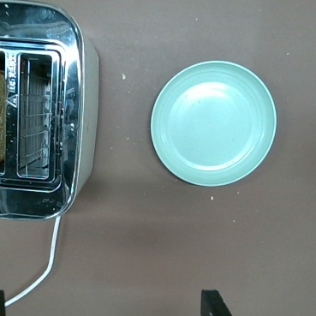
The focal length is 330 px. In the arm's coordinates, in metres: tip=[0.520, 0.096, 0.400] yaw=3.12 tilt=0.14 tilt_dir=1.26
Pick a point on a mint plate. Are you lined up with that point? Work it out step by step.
Mint plate: pixel (214, 122)
Spot straight below the gripper: (129, 155)
Gap right in the picture: about 0.140 m
Gap up in the picture: about 0.052 m
Picture right, in the arm's axes = (cos(yaw), sin(yaw)) = (cos(3.12), sin(3.12)) = (-1.000, 0.022)
Picture up, in the arm's axes = (-sin(yaw), cos(yaw)) = (-0.022, -1.000)
Move = gap right * picture right + gap up * picture up = 0.140 * (-1.000, 0.022) + 0.052 * (-0.022, -1.000) = (-0.141, -0.049) m
Goal = tip + move = (0.520, 0.096) + (-0.141, -0.049) = (0.379, 0.047) m
Length of the move = sqrt((-0.141)^2 + (-0.049)^2) = 0.149 m
Lined up (within 0.02 m)? 0.149 >= 0.02, so no
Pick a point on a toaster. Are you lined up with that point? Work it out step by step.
Toaster: pixel (20, 108)
Spot straight below the gripper: (129, 155)
Gap right in the picture: about -0.118 m
Gap up in the picture: about 0.085 m
Picture right, in the arm's axes = (cos(yaw), sin(yaw)) = (cos(3.12), sin(3.12)) = (-1.000, 0.022)
Picture up, in the arm's axes = (-sin(yaw), cos(yaw)) = (-0.022, -1.000)
Move = gap right * picture right + gap up * picture up = -0.118 * (-1.000, 0.022) + 0.085 * (-0.022, -1.000) = (0.116, -0.088) m
Goal = tip + move = (0.520, 0.096) + (0.116, -0.088) = (0.636, 0.008) m
Length of the move = sqrt(0.116^2 + (-0.088)^2) = 0.146 m
Lined up (within 0.02 m)? 0.146 >= 0.02, so no
